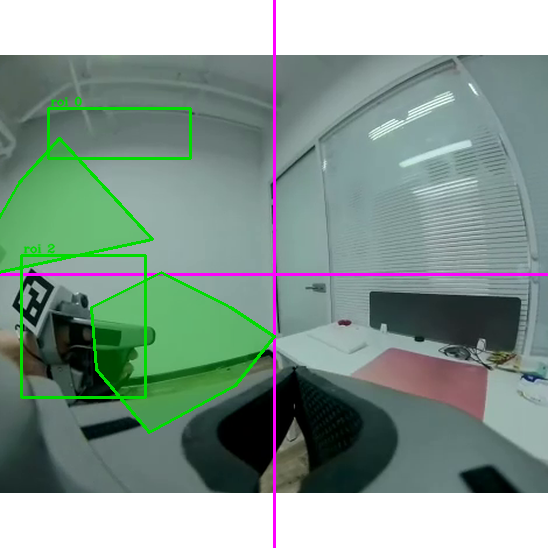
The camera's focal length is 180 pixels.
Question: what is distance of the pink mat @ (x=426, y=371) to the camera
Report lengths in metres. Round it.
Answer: 0.4 metres

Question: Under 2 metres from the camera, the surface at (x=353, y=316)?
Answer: Yes

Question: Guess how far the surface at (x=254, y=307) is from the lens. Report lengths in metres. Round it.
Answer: 2.2 metres

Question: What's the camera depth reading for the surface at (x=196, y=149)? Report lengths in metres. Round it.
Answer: 1.9 metres

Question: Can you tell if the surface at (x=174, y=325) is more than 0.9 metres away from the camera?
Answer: Yes

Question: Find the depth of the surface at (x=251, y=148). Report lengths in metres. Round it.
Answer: 2.2 metres

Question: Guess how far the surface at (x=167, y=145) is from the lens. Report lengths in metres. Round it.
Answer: 1.7 metres

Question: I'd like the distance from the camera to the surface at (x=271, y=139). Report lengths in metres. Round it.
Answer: 2.0 metres

